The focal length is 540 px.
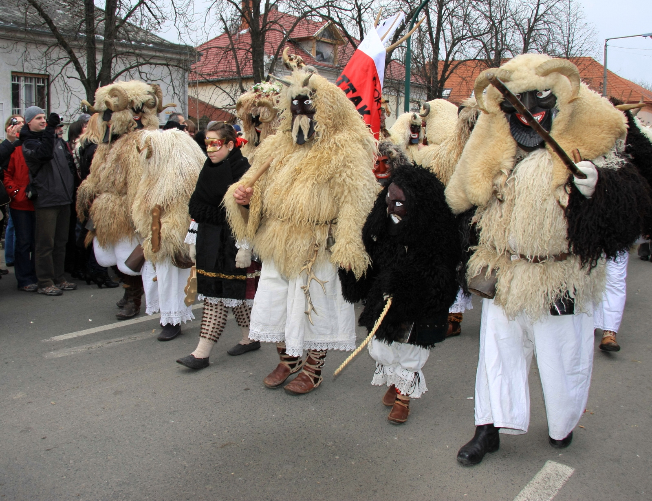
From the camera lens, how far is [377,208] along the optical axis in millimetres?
3193

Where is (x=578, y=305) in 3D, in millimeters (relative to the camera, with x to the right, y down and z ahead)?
(1315, 287, 2807)

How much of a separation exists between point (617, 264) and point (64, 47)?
425 inches

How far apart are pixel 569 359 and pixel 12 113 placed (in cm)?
1752

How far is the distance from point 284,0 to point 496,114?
37.3 feet

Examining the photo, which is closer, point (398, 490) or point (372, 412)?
point (398, 490)

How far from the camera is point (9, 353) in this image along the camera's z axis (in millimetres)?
4469

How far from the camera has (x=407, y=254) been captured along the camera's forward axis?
3090 mm

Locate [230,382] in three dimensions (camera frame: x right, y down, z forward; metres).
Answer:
(-0.71, 0.97, 3.99)

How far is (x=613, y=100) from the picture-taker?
3768mm

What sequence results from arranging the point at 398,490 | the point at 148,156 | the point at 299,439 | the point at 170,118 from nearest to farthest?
1. the point at 398,490
2. the point at 299,439
3. the point at 148,156
4. the point at 170,118

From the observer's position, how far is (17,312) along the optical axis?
5.66m

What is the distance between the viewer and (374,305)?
310 cm

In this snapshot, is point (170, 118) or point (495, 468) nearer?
point (495, 468)

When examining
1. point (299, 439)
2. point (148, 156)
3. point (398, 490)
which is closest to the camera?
point (398, 490)

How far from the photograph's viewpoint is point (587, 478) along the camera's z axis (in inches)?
110

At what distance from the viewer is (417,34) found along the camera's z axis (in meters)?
16.6

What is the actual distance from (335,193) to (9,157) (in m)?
4.75

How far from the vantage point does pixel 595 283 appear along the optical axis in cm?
290

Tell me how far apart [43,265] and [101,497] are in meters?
4.66

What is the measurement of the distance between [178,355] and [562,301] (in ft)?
10.1

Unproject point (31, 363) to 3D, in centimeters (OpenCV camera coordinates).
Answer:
(-234, 90, 428)

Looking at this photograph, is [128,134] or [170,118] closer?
[128,134]
